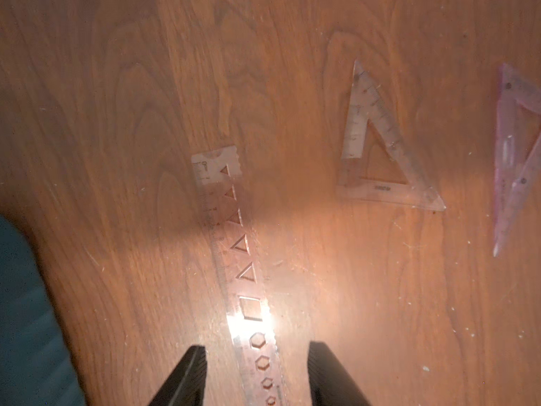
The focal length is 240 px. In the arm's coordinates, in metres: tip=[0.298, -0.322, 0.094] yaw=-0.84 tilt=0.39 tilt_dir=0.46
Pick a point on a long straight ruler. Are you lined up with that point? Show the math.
Long straight ruler: at (240, 277)
Where the gripper would land: (249, 276)
Offset right in the picture ≈ -0.006 m
Offset up in the picture ≈ -0.001 m
Picture right, in the arm's axes = (cos(yaw), sin(yaw)) = (cos(-0.84), sin(-0.84)) = (0.667, -0.745)
Picture up, in the arm's axes = (-sin(yaw), cos(yaw)) = (0.745, 0.667)
Move = offset right × picture right + offset up × picture up = -0.006 × (0.667, -0.745) + (-0.001) × (0.745, 0.667) = (-0.005, 0.004) m
Goal = tip + move = (0.298, -0.322) + (-0.005, 0.004) = (0.293, -0.318) m
Distance to move = √((-0.005)² + 0.004²) = 0.006 m
Lined up (within 0.02 m)? 0.006 < 0.02, so yes
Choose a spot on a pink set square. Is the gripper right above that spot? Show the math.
Pink set square: at (506, 146)
Where the gripper would land: (249, 276)
Offset right in the picture ≈ 0.193 m
Offset up in the picture ≈ 0.088 m
Picture right, in the arm's axes = (cos(yaw), sin(yaw)) = (cos(-0.84), sin(-0.84)) = (0.667, -0.745)
Picture up, in the arm's axes = (-sin(yaw), cos(yaw)) = (0.745, 0.667)
Move = offset right × picture right + offset up × picture up = 0.193 × (0.667, -0.745) + 0.088 × (0.745, 0.667) = (0.194, -0.085) m
Goal = tip + move = (0.298, -0.322) + (0.194, -0.085) = (0.492, -0.407) m
Distance to move = √(0.194² + (-0.085)²) = 0.212 m
Lined up (within 0.02 m)? 0.212 ≥ 0.02, so no
